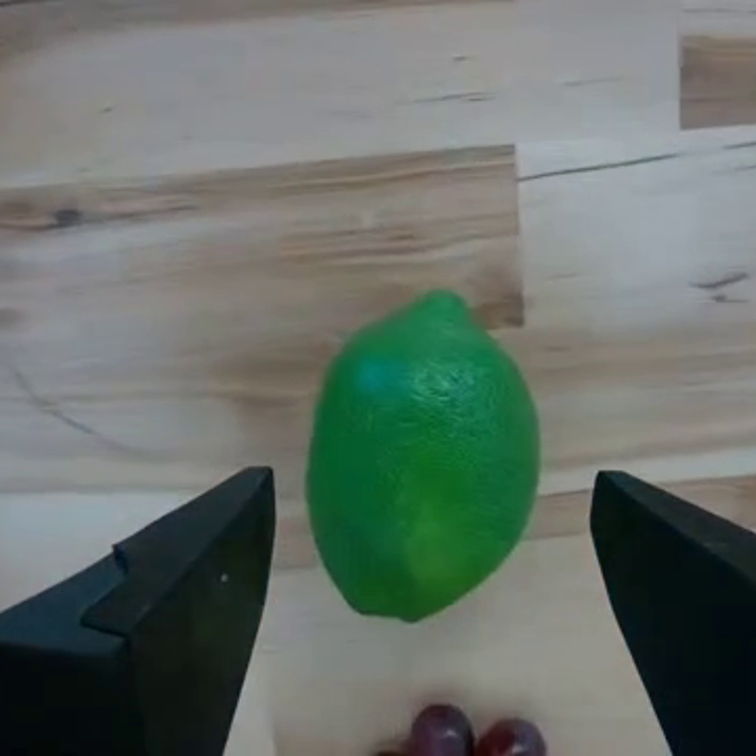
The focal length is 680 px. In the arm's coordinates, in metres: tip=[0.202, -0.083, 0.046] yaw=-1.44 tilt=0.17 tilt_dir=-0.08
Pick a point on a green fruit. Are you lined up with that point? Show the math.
Green fruit: at (425, 444)
Going straight down, the gripper lands at: (436, 469)
Error right in the picture ≈ -0.002 m
Error up in the picture ≈ 0.004 m
Picture right, in the arm's axes = (cos(yaw), sin(yaw)) = (cos(-1.44), sin(-1.44)) = (0.130, -0.991)
Picture up, in the arm's axes = (-sin(yaw), cos(yaw)) = (0.991, 0.130)
Move = error right × picture right + error up × picture up = -0.002 × (0.130, -0.991) + 0.004 × (0.991, 0.130) = (0.004, 0.003) m
Target = tip + move = (0.202, -0.083) + (0.004, 0.003) = (0.206, -0.080) m
Length of the move = √(0.004² + 0.003²) = 0.005 m
Lined up (within 0.02 m)? 0.005 < 0.02, so yes
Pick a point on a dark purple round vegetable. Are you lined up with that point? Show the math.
Dark purple round vegetable: at (433, 725)
Going straight down, the gripper lands at: (436, 469)
Error right in the picture ≈ 0.004 m
Error up in the picture ≈ -0.084 m
Picture right, in the arm's axes = (cos(yaw), sin(yaw)) = (cos(-1.44), sin(-1.44)) = (0.130, -0.991)
Picture up, in the arm's axes = (-sin(yaw), cos(yaw)) = (0.991, 0.130)
Move = error right × picture right + error up × picture up = 0.004 × (0.130, -0.991) + (-0.084) × (0.991, 0.130) = (-0.083, -0.015) m
Target = tip + move = (0.202, -0.083) + (-0.083, -0.015) = (0.119, -0.098) m
Length of the move = √((-0.083)² + (-0.015)²) = 0.084 m
Lined up (within 0.02 m)? 0.084 ≥ 0.02, so no
